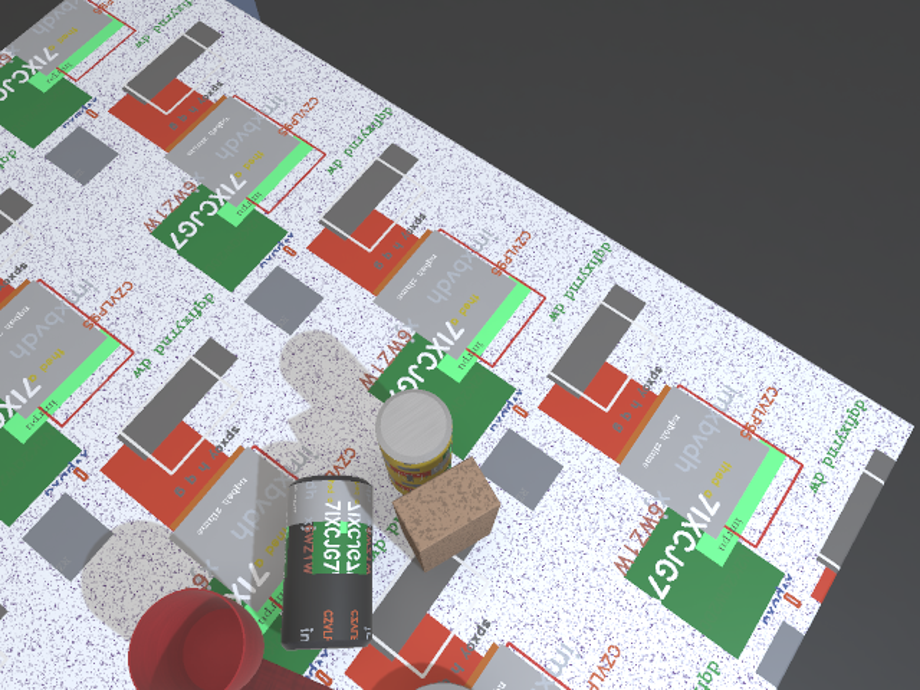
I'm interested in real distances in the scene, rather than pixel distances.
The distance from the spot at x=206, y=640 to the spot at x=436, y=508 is 9.1 inches.
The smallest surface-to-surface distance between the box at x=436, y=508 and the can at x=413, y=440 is 0.5 inches.
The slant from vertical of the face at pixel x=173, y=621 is 5°.
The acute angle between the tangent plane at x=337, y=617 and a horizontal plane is 20°.
